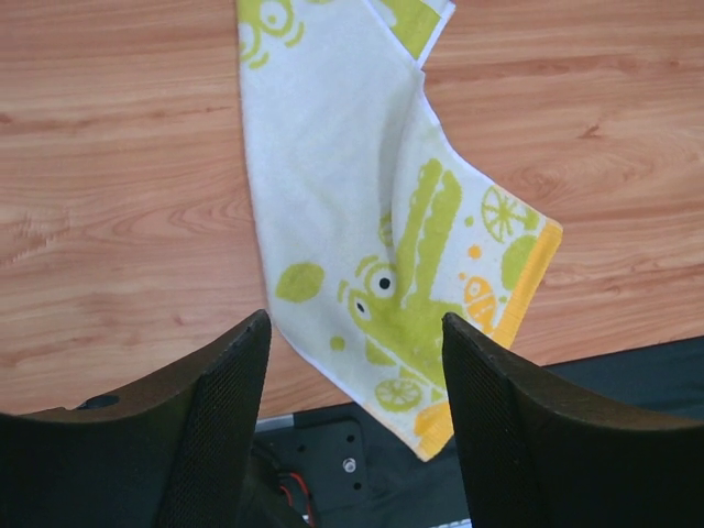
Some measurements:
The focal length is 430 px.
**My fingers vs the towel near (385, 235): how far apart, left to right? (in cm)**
Approximately 2.2 cm to the right.

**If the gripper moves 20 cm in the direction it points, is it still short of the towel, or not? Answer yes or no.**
No.

